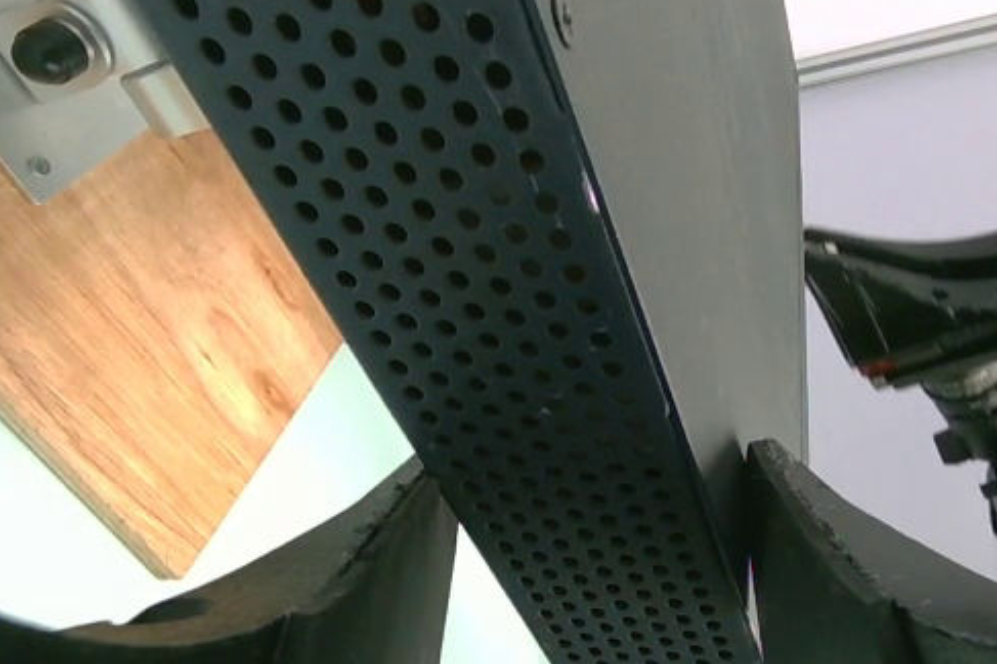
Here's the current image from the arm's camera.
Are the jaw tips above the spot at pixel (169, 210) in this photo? No.
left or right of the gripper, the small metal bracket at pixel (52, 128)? I'd say left.
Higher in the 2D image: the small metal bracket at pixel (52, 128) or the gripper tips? The small metal bracket at pixel (52, 128) is higher in the 2D image.
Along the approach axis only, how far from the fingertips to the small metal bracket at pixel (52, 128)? Approximately 0.199 meters.
